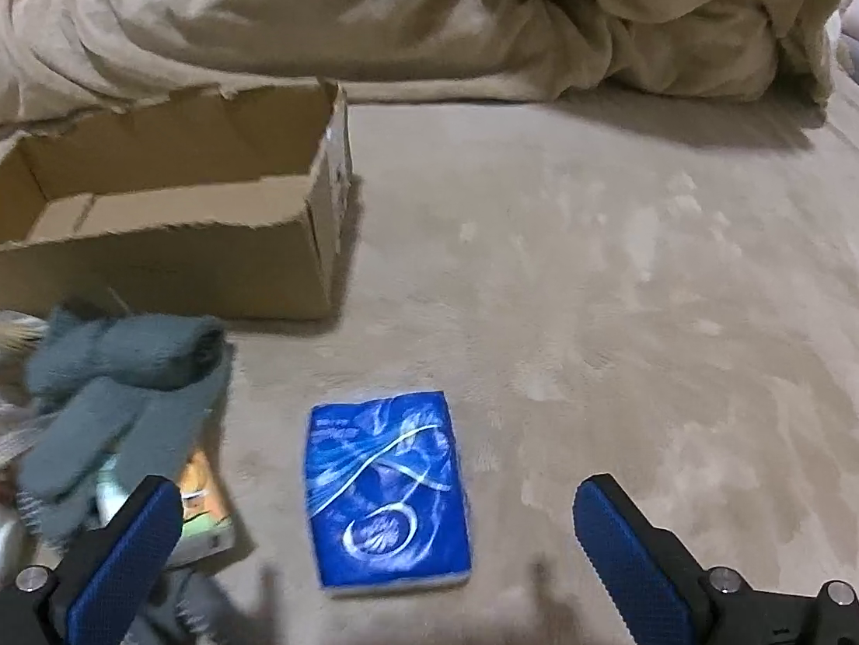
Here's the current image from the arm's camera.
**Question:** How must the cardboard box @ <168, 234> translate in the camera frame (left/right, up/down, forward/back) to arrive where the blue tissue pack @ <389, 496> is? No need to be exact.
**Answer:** 9 centimeters to the right, 10 centimeters down, 1 centimeter back

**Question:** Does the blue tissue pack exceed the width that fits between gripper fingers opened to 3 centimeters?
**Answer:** yes

